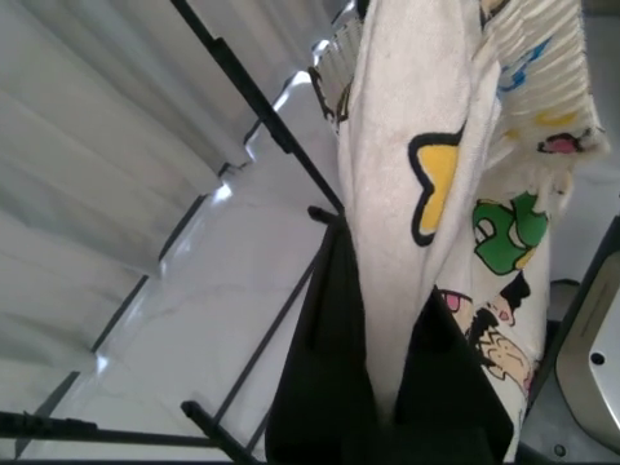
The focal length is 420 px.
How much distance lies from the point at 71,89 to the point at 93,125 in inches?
4.83

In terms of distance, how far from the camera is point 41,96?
45.96 inches

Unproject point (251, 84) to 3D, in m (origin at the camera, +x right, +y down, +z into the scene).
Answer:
(-0.112, -0.282, 0.802)

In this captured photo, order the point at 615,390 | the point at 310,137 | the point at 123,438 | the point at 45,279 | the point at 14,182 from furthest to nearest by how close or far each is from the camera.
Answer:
the point at 310,137 → the point at 45,279 → the point at 14,182 → the point at 123,438 → the point at 615,390

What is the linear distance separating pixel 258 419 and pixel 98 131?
99.2 centimetres

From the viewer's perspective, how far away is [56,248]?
1.331 m

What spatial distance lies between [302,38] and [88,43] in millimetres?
837

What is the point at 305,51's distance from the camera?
5.681 ft

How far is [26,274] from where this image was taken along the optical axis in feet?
4.258

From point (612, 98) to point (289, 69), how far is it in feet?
3.767

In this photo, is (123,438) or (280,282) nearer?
(123,438)

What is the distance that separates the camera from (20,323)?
1.323 meters

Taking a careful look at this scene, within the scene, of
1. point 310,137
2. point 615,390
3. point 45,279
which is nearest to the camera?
point 615,390

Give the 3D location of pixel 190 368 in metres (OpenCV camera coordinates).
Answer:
(-0.377, 0.433, 1.327)

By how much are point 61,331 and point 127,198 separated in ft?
1.643

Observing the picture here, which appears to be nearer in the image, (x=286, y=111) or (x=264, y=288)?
(x=264, y=288)

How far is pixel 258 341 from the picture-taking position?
1.264m

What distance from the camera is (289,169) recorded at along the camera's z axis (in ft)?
5.057

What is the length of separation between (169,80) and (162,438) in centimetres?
102.0

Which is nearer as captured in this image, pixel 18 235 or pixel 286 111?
pixel 18 235

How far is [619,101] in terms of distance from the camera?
112.6cm

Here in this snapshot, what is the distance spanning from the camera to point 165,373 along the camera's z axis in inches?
53.37

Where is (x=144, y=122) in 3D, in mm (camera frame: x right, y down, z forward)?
(-537, -357, 1368)
